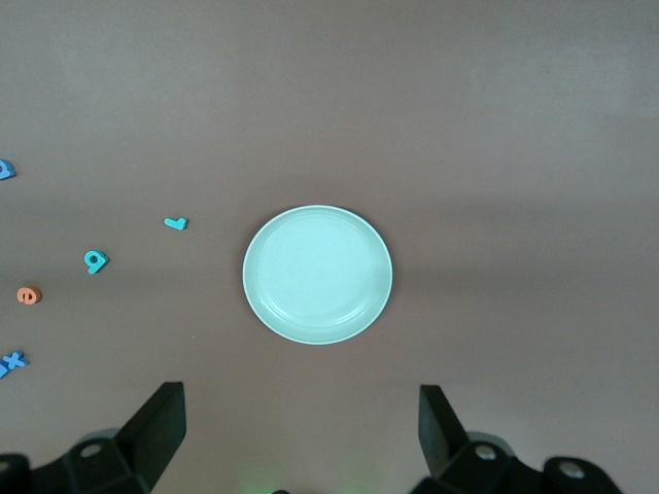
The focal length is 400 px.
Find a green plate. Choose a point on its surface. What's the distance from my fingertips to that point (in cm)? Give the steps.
Where the fingertips would meet: pixel (305, 393), depth ≈ 16.4 cm
Green plate: pixel (316, 274), depth ≈ 54.8 cm
Ahead = object depth - fingertip depth = 54.8 - 16.4 = 38.4 cm
Right of the fingertips ≈ -1.0 cm
Down from the fingertips ≈ -2.5 cm
Total distance = sqrt(ahead^2 + right^2 + down^2) = sqrt(38.4^2 + (-1.0)^2 + (-2.5)^2) = 38.5 cm
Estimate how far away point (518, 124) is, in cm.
49.5
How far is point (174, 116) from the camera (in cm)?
48.8
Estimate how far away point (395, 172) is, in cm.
51.2
